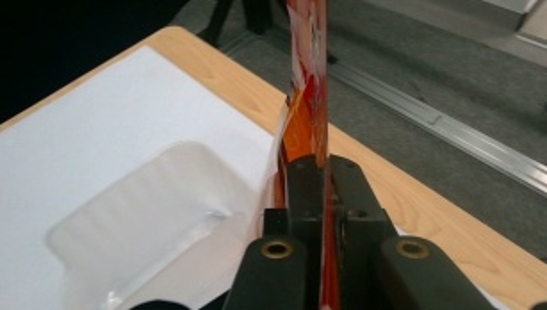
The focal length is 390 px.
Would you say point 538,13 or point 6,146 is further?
point 538,13

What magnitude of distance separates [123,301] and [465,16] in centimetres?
162.0

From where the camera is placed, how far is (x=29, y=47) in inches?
45.03

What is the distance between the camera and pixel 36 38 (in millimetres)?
1144

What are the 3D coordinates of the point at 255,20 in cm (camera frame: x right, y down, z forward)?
(-7.0, -53.8, 156.6)

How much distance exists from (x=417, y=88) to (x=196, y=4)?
995mm

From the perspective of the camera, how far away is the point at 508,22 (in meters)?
1.421

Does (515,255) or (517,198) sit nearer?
(515,255)

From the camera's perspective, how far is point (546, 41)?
1373 millimetres

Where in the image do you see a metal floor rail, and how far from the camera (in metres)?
[478, 143], 1.152 metres

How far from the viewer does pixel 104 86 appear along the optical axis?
1.583ft

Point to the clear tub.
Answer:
(150, 220)

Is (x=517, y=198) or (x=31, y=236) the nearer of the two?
(x=31, y=236)

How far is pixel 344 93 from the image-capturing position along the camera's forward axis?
1.343m

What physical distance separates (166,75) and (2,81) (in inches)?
36.76

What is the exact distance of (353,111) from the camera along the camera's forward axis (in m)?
1.290

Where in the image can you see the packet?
[307,59]

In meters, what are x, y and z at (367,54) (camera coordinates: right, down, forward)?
(0.354, -0.376, 1.446)

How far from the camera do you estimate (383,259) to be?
0.224 feet

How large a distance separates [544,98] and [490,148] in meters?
0.289
